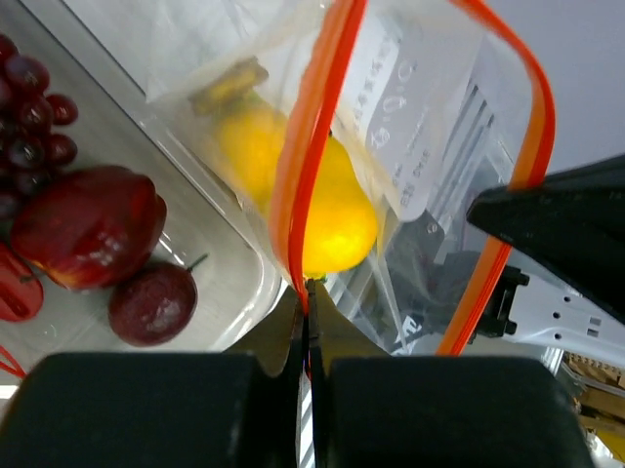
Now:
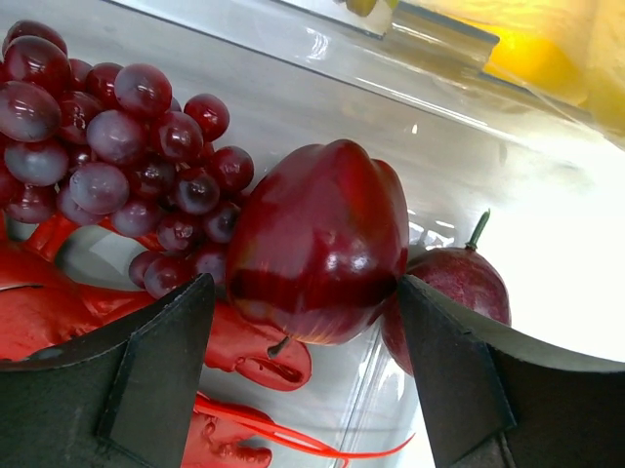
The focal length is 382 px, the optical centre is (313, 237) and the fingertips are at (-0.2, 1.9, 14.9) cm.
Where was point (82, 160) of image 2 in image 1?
out of view
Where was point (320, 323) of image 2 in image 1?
[75, 269]
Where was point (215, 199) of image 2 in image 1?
[36, 163]
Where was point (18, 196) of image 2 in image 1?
out of view
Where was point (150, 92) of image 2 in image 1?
[33, 79]
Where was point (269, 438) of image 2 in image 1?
out of view
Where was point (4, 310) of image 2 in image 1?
out of view
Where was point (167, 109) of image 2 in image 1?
[38, 94]
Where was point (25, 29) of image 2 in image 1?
out of view
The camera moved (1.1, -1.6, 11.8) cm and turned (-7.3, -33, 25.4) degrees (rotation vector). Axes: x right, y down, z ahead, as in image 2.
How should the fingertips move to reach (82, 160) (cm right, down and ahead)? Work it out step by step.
Same point in image 1: out of view, so can't triangulate
Estimated depth ≈ 14.9 cm
Right of the camera = (x − centre x) × depth / focal length = (82 − 313) × 14.9 / 382 = -9.0 cm
Down from the camera = (y − centre y) × depth / focal length = (160 − 237) × 14.9 / 382 = -3.0 cm
Offset = (right, down, depth) − fingertips = (-9.0, -3.0, 14.9) − (-0.2, 1.9, 14.9) = (-8.8, -4.9, 0.0) cm
Between the fingers? no
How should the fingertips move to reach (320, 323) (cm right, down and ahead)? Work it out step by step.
Same point in image 1: (75, 269)
Lens distortion: small
Corrected for the turn = (75, 269) rotated by (7.3, 33, -25.4) degrees = (335, 259)
Parallax in y = 259 − 323 = -64 px
Pixels from centre = 259 − 237 = 22 px
Depth = (focal length × move down − pixels from centre × move ahead) / parallax = (382 × (-1.6) − 22 × 11.8) / (-64) = (-611.2 − 259.6) / (-64) = -870.8 / (-64) = 13.6 cm
Right of the camera = (x − centre x) × depth / focal length = (320 − 313) × 13.6 / 382 = 0.2 cm
Down from the camera = (y − centre y) × depth / focal length = (323 − 237) × 13.6 / 382 = 3.1 cm
Offset = (right, down, depth) − fingertips = (0.2, 3.1, 13.6) − (-0.2, 1.9, 14.9) = (0.4, 1.2, -1.3) cm
Between the fingers? yes
